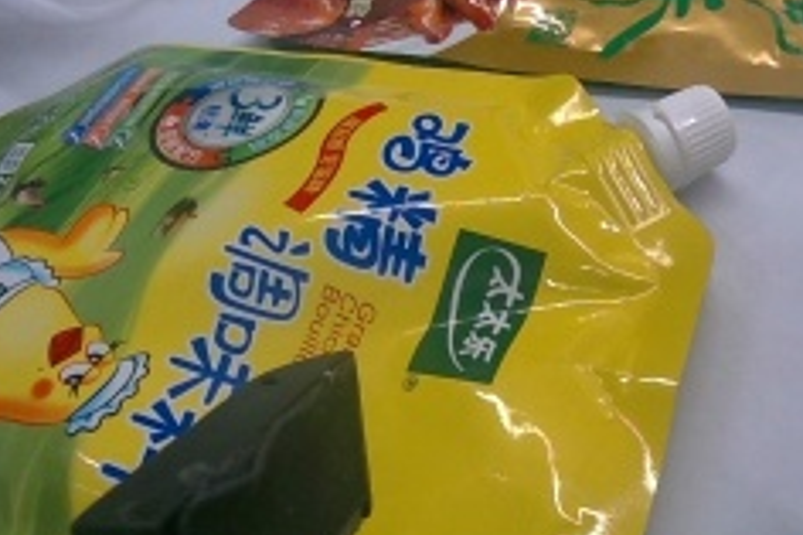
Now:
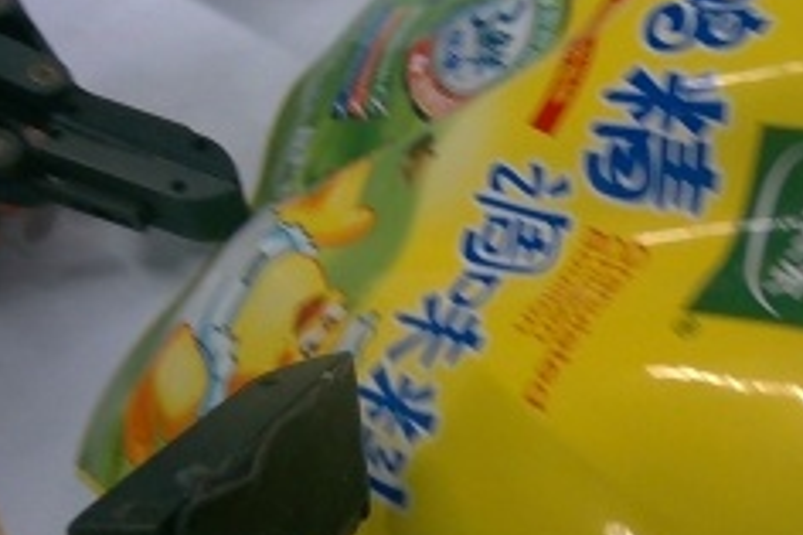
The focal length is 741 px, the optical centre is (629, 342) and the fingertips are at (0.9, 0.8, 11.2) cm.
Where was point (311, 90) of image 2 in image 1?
[38, 114]
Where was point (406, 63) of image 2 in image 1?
[158, 117]
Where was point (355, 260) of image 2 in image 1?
[99, 289]
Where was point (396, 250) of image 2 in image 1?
[142, 279]
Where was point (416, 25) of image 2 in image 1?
[169, 86]
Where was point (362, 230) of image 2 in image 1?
[109, 264]
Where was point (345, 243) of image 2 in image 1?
[89, 274]
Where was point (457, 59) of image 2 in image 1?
[208, 124]
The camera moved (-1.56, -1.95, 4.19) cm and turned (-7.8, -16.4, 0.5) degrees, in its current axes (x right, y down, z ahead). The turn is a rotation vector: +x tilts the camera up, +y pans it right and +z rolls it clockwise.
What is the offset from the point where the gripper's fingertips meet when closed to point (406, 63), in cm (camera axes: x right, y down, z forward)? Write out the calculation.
Match in image 1: (158, 117)
Lens distortion: small, but there's too little parallax to triangulate reliably
Estimated depth: about 15.2 cm
Right of the camera = (x - centre x) * depth / focal length = (406 - 629) * 15.2 / 741 = -4.6 cm
Down from the camera = (y - centre y) * depth / focal length = (63 - 342) * 15.2 / 741 = -5.7 cm
From the fingertips = (right, down, depth) - fingertips = (-4.6, -5.7, 15.2) - (0.9, 0.8, 11.2) = (-5.5, -6.5, 4.0) cm
Between the fingers? no
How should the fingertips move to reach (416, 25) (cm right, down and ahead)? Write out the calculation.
Match in image 1: (169, 86)
Lens distortion: small, but there's too little parallax to triangulate reliably
Estimated depth: about 15.8 cm
Right of the camera = (x - centre x) * depth / focal length = (416 - 629) * 15.8 / 741 = -4.5 cm
Down from the camera = (y - centre y) * depth / focal length = (25 - 342) * 15.8 / 741 = -6.8 cm
From the fingertips = (right, down, depth) - fingertips = (-4.5, -6.8, 15.8) - (0.9, 0.8, 11.2) = (-5.4, -7.6, 4.6) cm
Between the fingers? no
